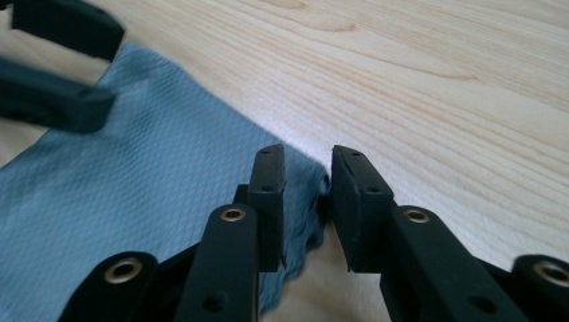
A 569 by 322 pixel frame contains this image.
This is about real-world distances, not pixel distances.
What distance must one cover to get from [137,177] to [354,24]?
0.133 m

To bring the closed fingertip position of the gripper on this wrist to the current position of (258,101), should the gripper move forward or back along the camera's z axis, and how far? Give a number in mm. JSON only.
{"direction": "forward", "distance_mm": 27}

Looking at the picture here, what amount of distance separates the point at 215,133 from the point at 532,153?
129 mm

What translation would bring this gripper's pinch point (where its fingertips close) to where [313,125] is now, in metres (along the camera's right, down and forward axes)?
(0.004, -0.022, 0.019)

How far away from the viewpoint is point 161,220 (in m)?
0.100

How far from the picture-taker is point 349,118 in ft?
0.432

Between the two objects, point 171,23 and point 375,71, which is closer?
point 375,71

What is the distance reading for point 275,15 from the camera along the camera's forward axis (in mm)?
166

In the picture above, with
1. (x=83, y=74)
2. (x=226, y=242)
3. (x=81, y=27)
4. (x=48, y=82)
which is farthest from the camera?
(x=83, y=74)

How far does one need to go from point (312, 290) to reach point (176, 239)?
0.049 metres

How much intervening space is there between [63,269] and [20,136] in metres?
0.084

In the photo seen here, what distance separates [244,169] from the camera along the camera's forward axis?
0.344 feet

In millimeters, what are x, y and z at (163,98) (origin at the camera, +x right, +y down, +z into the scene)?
(-54, -28, 130)

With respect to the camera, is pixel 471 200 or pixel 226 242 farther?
pixel 471 200

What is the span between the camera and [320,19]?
16.2 cm

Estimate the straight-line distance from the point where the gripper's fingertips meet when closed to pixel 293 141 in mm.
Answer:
22

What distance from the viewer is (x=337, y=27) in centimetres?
15.8

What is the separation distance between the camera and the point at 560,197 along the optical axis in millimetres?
110

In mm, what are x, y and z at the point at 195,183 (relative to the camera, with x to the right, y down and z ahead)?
(-32, 8, 105)

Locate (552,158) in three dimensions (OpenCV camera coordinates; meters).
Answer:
(0.108, -0.001, 0.117)

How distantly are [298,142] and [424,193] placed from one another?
0.179ft

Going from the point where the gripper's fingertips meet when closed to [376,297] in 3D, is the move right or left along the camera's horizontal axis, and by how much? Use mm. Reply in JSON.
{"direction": "right", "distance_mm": 23}

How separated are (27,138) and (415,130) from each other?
0.590ft

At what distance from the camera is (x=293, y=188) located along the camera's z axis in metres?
0.098

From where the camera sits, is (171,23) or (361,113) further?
(171,23)

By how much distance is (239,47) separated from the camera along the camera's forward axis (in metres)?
0.156

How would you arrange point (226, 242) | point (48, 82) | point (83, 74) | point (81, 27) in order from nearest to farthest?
1. point (226, 242)
2. point (48, 82)
3. point (81, 27)
4. point (83, 74)
